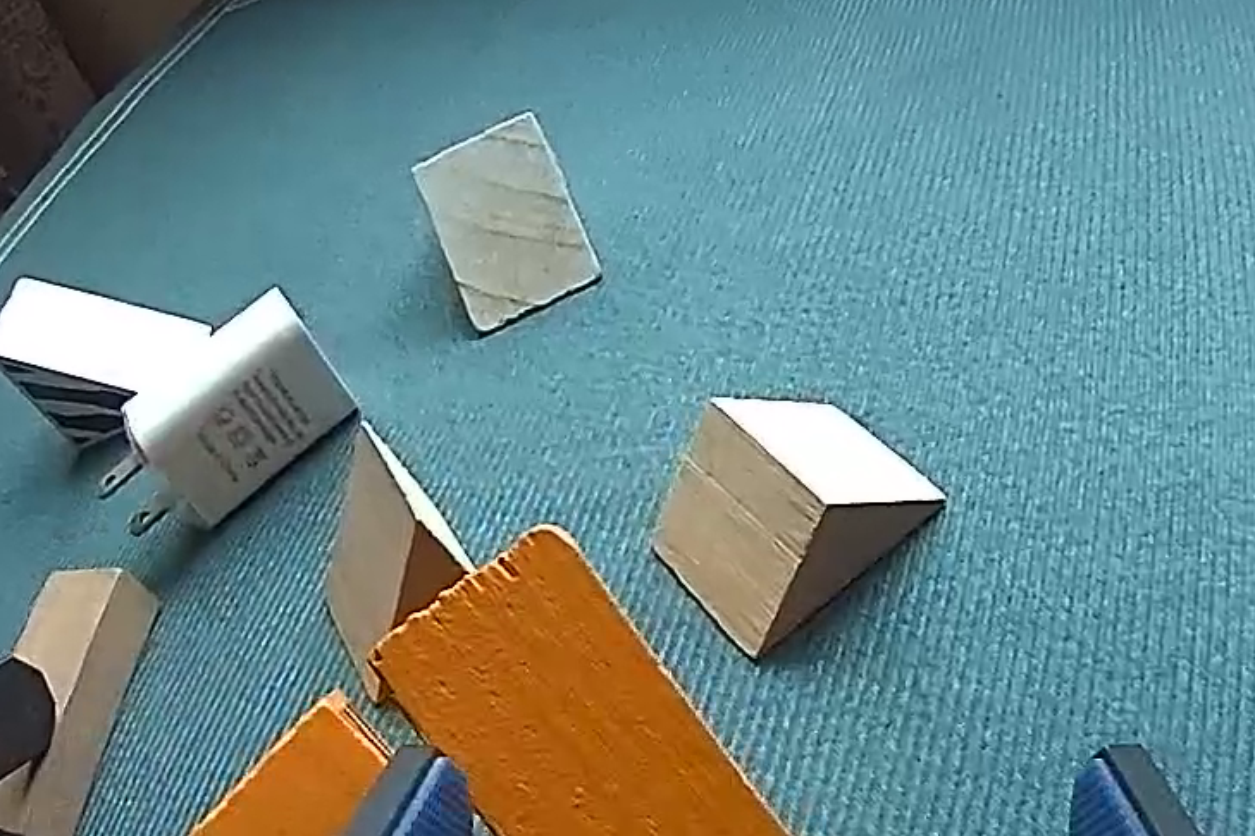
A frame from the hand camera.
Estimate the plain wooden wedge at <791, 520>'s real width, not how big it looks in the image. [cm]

4 cm

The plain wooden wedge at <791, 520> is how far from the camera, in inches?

6 in

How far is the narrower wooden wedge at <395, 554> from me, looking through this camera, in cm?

16 cm

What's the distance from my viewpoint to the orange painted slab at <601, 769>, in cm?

12 cm

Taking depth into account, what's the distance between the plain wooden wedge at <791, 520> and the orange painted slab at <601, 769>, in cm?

5 cm

